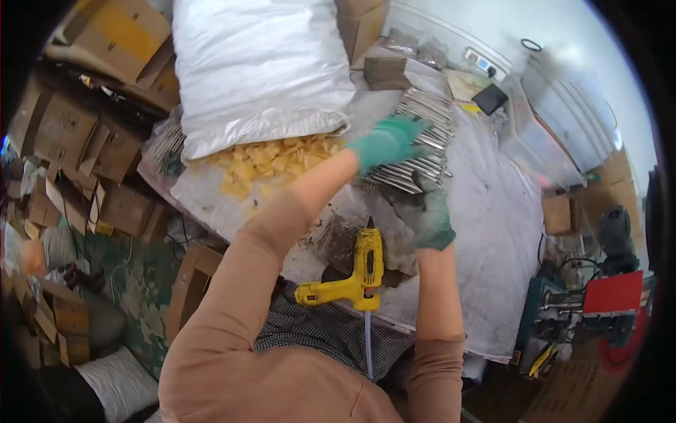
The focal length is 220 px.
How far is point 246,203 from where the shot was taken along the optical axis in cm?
45.3

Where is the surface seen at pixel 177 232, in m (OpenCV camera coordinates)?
(-0.651, 0.055, 0.760)

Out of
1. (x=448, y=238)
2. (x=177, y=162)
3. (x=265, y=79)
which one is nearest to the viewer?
(x=448, y=238)

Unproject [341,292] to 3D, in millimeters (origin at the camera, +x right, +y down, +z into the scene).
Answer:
(20, 134, 386)

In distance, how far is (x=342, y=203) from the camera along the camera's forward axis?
1.528ft

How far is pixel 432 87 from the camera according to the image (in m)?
0.555

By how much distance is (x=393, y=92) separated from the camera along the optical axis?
537 millimetres

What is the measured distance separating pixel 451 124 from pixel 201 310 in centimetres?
71.1

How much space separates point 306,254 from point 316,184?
18.9cm

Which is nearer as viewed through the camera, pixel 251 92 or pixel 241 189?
pixel 251 92

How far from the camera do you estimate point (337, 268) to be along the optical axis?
408mm

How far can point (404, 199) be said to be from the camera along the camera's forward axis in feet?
1.163

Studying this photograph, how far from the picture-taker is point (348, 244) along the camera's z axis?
1.316 ft

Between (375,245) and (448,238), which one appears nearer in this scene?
(448,238)

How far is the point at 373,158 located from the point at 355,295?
240 millimetres

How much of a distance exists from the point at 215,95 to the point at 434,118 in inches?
21.52

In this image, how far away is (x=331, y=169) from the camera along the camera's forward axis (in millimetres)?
298

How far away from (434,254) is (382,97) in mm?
465

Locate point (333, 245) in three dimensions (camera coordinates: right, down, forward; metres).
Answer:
(0.006, 0.047, 0.401)

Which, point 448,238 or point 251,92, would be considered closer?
point 448,238

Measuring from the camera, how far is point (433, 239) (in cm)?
28.8

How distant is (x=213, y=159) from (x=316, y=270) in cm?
36.3

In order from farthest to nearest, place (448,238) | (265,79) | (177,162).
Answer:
(177,162)
(265,79)
(448,238)
